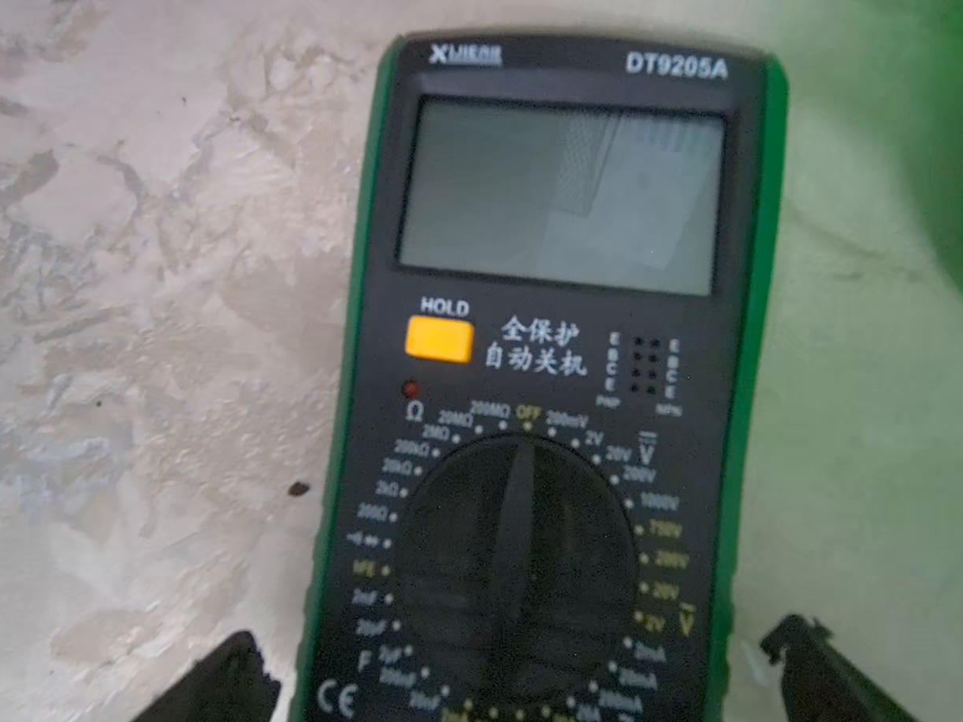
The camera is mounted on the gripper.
How much up-down offset separates the dark green multimeter at pixel <551, 386> from the TCP's approach line in the tool frame, in cm? Use a full sentence.
From the hand camera's perspective, the dark green multimeter at pixel <551, 386> is offset from the gripper centerline by 3.9 centimeters up.
Robot, how far forward along the tool axis is the dark green multimeter at pixel <551, 386> from your fingertips, in cm? Use a full sentence.
The remaining forward travel before the fingers are even with the dark green multimeter at pixel <551, 386> is 2.7 centimeters.
